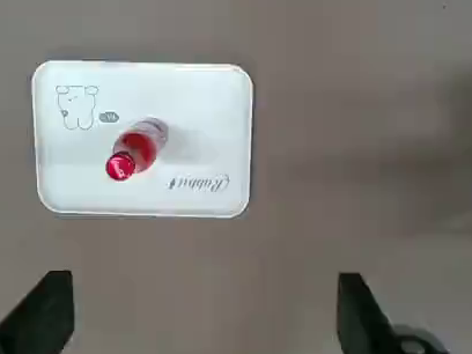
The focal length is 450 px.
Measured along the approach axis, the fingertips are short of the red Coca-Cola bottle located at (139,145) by 0.350m.
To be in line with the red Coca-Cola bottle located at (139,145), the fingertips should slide 0.102m to the left.
